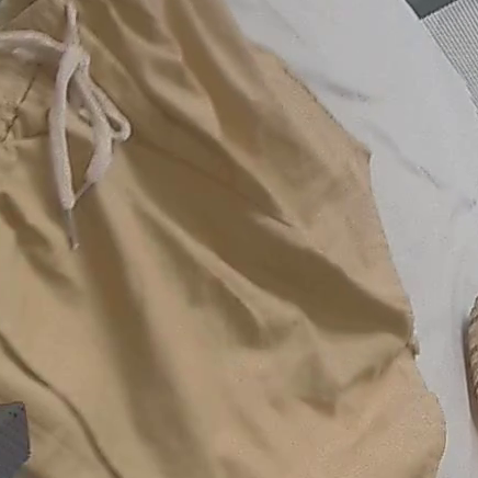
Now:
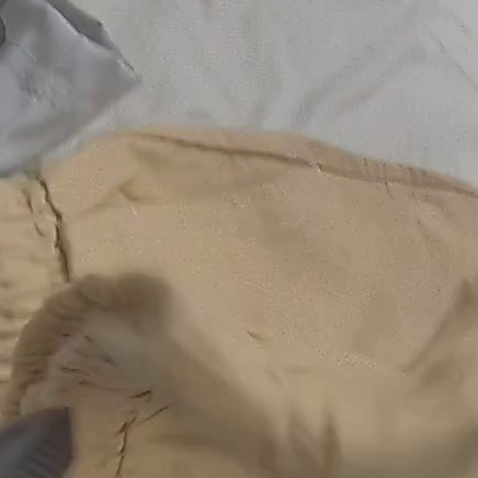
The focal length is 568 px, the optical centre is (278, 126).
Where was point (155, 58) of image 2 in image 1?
out of view
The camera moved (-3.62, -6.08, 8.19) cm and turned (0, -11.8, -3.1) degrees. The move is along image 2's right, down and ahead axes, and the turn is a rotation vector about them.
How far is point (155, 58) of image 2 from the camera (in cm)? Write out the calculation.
Match in image 1: out of view, so can't triangulate
Depth by eye ~ 24.9 cm
